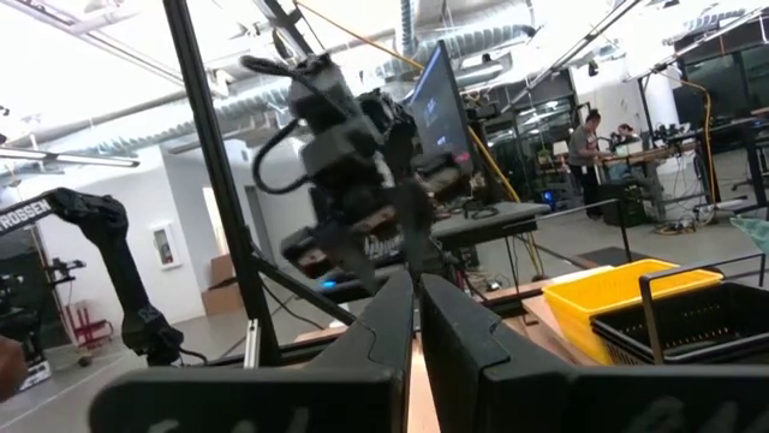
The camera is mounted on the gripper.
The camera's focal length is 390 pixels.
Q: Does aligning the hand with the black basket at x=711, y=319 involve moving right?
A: yes
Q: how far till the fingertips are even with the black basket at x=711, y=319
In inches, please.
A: 9.6 in in the pointing direction.
